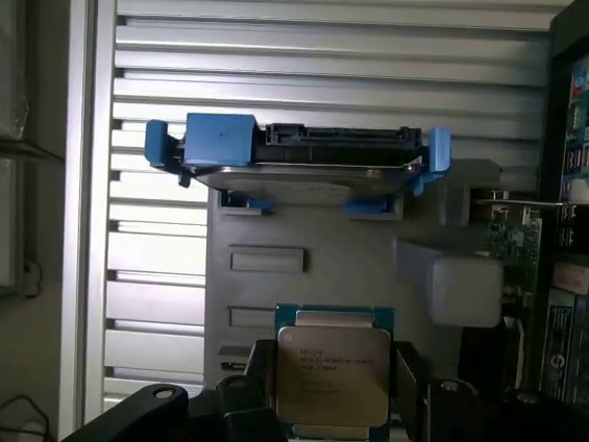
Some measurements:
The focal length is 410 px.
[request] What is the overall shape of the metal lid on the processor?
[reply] The metal lid is roughly square.
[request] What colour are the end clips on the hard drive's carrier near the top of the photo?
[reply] The end clips are blue.
[request] Say which is more distant from the camera: the grey moulded parts holder at column 321, row 264 or the cpu at column 334, row 369.
[reply] the grey moulded parts holder
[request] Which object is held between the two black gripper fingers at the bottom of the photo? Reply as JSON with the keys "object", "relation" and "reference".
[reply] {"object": "CPU", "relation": "between", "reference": "black gripper fingers"}
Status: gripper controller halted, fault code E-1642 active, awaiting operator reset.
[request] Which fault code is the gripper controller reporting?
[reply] Fault code E-1642
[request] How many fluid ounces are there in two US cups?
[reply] There are 16 US fluid ounces in two US cups.
